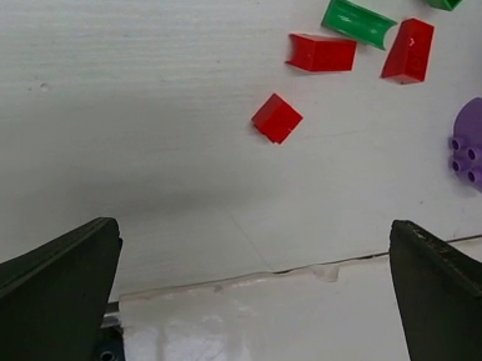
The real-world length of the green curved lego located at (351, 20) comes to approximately three centimetres.
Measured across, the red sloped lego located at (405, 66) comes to two centimetres.
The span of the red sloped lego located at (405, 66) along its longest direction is three centimetres.
